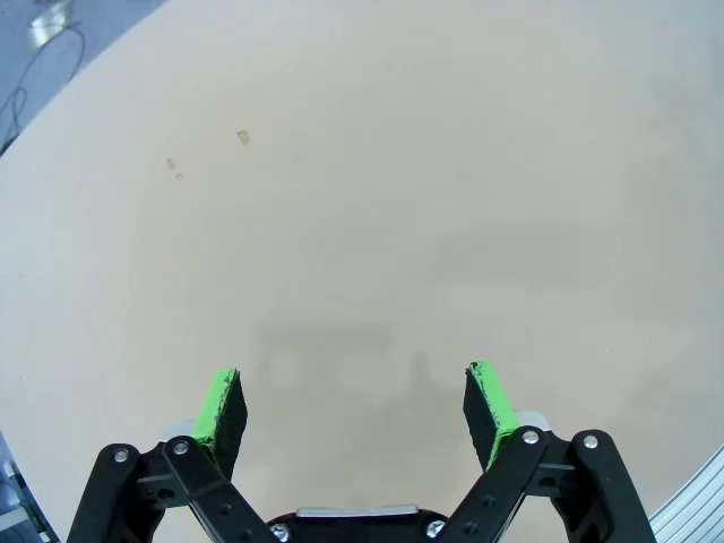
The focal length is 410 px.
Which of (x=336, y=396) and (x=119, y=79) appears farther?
(x=119, y=79)

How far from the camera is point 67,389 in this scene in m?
0.27

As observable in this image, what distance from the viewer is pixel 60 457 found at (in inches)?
10.35

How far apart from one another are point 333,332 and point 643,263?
0.22m

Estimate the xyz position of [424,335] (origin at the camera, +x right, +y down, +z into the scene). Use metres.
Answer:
(0.039, 0.035, 0.246)

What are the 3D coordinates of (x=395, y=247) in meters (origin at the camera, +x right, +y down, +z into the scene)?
(0.021, -0.018, 0.251)

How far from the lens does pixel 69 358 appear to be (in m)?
0.27

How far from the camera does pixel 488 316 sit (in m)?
0.24

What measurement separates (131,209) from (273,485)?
0.22 metres

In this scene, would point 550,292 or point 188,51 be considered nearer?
point 550,292

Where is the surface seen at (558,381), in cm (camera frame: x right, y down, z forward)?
(12.6, 6.7, 23.6)

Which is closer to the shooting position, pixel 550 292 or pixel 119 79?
pixel 550 292

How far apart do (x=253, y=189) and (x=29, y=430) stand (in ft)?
1.01

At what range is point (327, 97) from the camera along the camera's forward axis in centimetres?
26.3

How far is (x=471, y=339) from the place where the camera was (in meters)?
0.24

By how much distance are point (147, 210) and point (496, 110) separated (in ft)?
0.84

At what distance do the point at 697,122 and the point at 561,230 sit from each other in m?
0.18

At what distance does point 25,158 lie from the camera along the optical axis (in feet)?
0.95

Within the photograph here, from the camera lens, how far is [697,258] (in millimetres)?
231

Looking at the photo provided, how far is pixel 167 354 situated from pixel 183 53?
0.24 meters

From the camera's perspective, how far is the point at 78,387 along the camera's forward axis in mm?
265
